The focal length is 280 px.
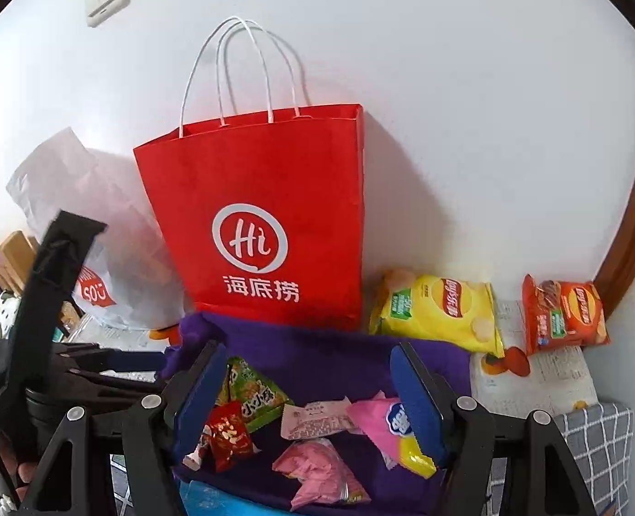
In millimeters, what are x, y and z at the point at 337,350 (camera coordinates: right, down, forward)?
(24, 111, 328)

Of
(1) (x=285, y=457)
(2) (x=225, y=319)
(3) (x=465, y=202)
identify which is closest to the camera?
(1) (x=285, y=457)

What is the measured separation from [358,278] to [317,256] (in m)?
0.047

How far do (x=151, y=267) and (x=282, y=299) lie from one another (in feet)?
0.625

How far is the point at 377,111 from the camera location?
276 millimetres

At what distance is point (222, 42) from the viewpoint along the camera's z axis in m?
0.238

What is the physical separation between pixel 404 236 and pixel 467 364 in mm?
185

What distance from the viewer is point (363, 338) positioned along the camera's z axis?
321mm

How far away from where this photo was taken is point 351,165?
214mm

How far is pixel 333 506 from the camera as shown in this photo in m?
0.174

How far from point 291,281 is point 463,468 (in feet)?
0.872

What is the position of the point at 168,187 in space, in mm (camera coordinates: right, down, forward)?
(-154, -75, 257)

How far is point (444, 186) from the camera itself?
31.5 centimetres

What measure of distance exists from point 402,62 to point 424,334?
31.1 centimetres

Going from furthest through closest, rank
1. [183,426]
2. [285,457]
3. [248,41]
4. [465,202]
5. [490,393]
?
[465,202], [490,393], [248,41], [285,457], [183,426]

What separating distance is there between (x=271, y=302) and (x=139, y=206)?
23.4 centimetres

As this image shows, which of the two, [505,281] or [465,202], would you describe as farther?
[505,281]

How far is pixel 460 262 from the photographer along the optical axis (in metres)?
0.374

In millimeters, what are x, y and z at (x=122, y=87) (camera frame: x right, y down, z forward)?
(-271, -246, 272)

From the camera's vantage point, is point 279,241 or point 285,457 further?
point 279,241

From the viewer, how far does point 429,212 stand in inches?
13.38

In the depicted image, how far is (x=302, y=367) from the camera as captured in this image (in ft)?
1.057

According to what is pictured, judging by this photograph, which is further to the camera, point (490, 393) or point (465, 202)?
point (465, 202)
